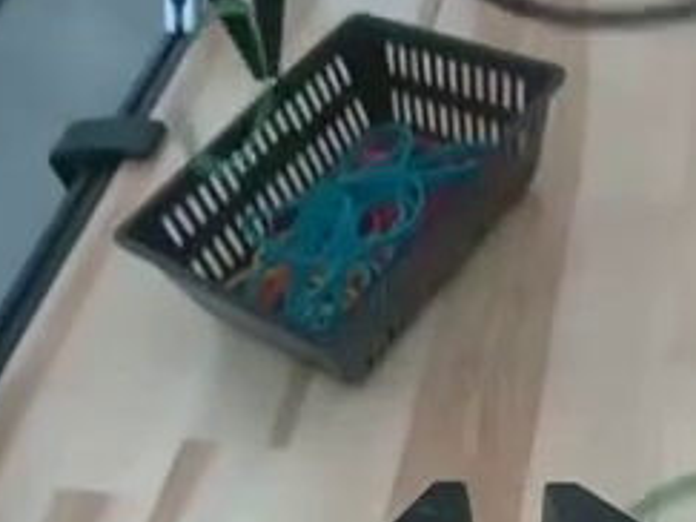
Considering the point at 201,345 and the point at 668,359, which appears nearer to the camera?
the point at 668,359

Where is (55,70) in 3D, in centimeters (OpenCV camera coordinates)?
(-63.7, -41.3, 215.0)

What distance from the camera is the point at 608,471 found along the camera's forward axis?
30.1cm

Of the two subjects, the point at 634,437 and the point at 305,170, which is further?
the point at 305,170

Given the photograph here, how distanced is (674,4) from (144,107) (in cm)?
27.8

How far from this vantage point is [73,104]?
203.8 centimetres

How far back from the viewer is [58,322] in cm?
41.8

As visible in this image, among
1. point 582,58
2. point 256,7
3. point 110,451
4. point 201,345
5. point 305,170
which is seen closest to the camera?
point 256,7

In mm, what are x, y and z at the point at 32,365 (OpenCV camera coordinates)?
(-133, 45, 404)

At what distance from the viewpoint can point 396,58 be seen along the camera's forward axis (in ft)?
1.373

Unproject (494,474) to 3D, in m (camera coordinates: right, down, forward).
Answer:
(0.051, 0.074, 0.312)

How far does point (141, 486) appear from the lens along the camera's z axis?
13.61 inches

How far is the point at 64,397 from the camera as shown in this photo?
0.386 meters

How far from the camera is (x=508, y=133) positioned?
1.156 ft

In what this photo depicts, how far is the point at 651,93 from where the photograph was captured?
42.5 centimetres

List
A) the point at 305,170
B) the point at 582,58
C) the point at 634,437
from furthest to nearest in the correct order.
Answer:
the point at 582,58
the point at 305,170
the point at 634,437

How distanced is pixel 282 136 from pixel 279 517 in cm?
16.6

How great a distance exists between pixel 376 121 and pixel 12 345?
0.190m

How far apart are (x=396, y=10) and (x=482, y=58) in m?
0.148

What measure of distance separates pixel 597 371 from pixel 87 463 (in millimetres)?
197

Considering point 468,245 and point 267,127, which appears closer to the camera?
point 468,245

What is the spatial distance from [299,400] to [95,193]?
7.13 inches

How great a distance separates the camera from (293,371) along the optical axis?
14.40 inches
